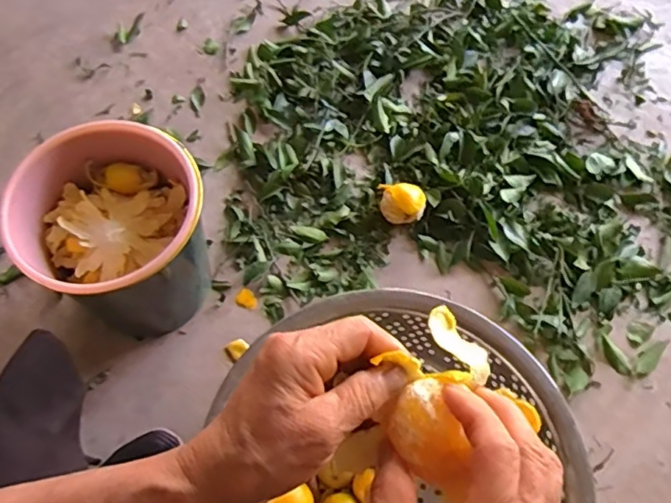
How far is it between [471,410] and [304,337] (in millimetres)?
85

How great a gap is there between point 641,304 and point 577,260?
108 millimetres

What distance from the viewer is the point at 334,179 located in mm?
923

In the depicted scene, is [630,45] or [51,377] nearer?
[51,377]

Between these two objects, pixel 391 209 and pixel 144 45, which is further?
pixel 144 45

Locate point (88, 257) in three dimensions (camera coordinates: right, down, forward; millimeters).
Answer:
(-298, 7, 677)

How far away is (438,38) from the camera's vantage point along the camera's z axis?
1.06 metres

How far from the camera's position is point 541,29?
42.41 inches

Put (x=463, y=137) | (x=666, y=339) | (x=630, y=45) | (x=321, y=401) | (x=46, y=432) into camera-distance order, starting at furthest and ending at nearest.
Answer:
1. (x=630, y=45)
2. (x=463, y=137)
3. (x=666, y=339)
4. (x=46, y=432)
5. (x=321, y=401)

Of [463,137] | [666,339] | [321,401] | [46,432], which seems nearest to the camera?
[321,401]

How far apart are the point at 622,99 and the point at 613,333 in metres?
0.44

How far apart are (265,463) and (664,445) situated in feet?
2.32

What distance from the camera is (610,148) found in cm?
97.5

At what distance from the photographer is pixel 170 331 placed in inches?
31.73

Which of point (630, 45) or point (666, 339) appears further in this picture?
point (630, 45)

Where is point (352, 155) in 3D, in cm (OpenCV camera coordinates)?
(2.8, -16.0, 95.4)

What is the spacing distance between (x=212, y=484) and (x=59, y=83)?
3.096 feet

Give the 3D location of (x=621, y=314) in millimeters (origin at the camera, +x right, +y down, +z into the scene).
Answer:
(414, 91, 853)

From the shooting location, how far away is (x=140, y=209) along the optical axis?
704 millimetres

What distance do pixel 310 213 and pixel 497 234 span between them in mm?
289

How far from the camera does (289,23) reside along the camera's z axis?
107.9 cm

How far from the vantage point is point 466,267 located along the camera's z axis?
87.9 cm

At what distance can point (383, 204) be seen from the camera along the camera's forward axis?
876 millimetres
